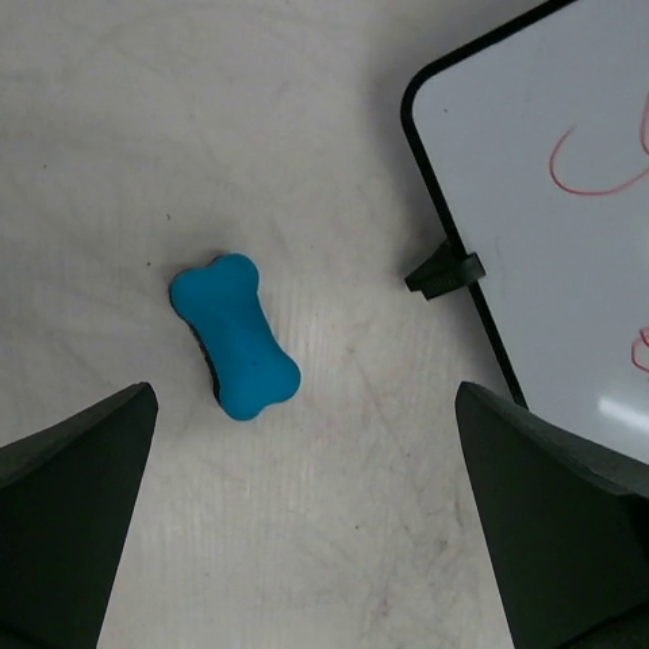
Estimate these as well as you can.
How far must I push the gripper forward so the fingertips line up with the blue eraser at [215, 296] (millimetres)? About 77mm.
how much further does the gripper need to advance to be level with the whiteboard at [575, 135]
Use millimetres. About 133mm.
What left-right shift would put the TCP in line with the whiteboard at [575, 135] (millimetres)? 118mm to the right.
